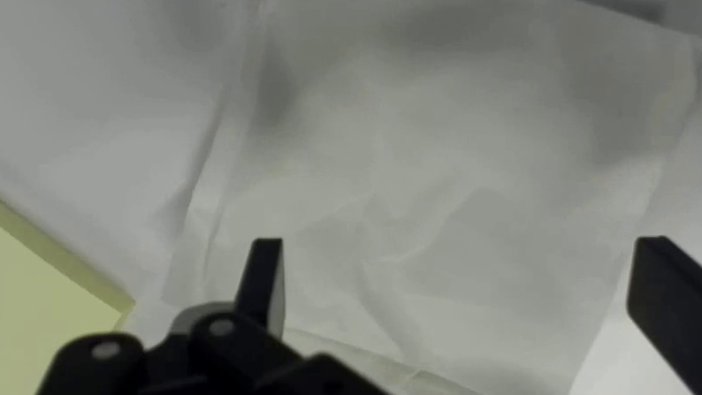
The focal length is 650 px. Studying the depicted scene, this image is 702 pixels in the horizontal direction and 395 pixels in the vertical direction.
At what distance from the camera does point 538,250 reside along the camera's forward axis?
20.3cm

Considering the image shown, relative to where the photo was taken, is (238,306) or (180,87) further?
(180,87)

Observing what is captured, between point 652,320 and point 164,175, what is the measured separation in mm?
149

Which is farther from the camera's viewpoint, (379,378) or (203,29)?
(379,378)

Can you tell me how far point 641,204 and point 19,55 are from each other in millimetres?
201

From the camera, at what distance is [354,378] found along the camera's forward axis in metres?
0.095

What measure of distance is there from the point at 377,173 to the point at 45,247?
0.117 meters

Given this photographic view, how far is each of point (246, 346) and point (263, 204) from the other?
104 millimetres

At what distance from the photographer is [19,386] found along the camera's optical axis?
0.234 m

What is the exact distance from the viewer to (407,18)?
0.620ft

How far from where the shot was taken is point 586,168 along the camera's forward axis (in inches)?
7.65

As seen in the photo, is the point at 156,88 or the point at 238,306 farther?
the point at 156,88

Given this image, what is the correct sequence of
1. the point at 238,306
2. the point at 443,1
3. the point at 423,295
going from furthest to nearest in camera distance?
the point at 423,295 → the point at 443,1 → the point at 238,306

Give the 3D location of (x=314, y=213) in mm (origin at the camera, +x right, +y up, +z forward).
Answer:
(-12, -5, 210)

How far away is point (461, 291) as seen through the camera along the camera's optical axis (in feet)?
0.686

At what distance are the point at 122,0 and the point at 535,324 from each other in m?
0.165

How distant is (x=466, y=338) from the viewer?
212 mm

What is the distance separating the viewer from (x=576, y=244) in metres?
0.201

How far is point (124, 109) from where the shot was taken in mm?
208

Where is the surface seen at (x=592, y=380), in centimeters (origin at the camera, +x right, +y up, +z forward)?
(7.8, -5.9, 21.3)

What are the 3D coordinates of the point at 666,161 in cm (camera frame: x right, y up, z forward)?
(9.2, 1.1, 19.1)

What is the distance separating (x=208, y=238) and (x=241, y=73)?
0.186 feet

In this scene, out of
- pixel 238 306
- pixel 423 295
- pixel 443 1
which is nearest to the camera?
pixel 238 306
